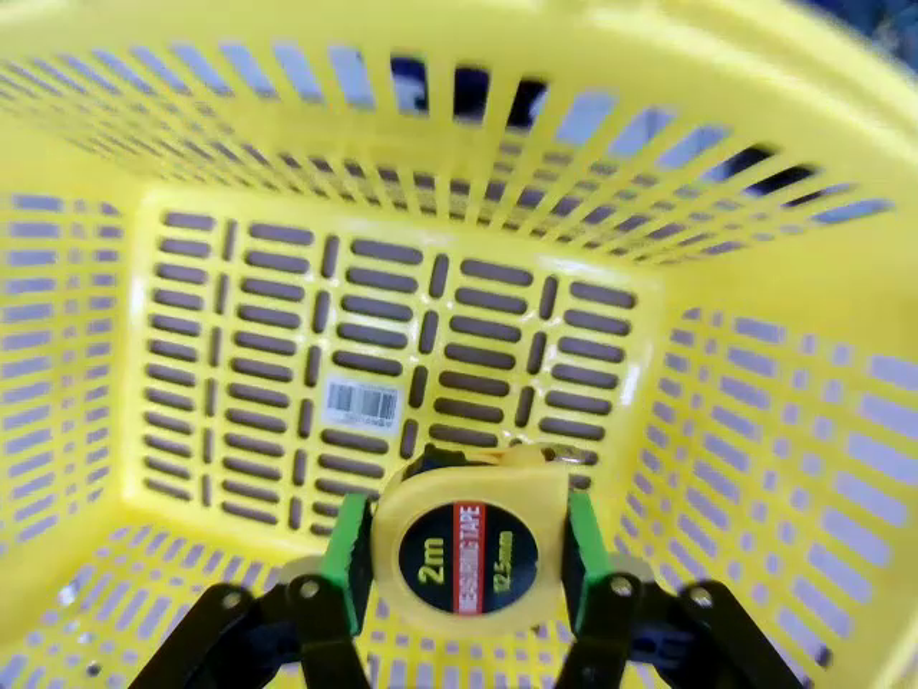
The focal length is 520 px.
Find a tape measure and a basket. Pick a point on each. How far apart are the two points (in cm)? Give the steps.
Tape measure: pixel (464, 533), depth ≈ 12.5 cm
Basket: pixel (258, 330), depth ≈ 24.8 cm
Offset in the image plane ≈ 11.6 cm
Depth offset = 24.8 − 12.5 = 12.3 cm
Total distance = √(offset in the image plane² + depth offset²) = √(11.6² + 12.3²) = 16.9 cm
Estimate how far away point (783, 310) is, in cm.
16.3
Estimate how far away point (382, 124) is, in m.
0.119
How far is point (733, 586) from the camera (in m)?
0.160
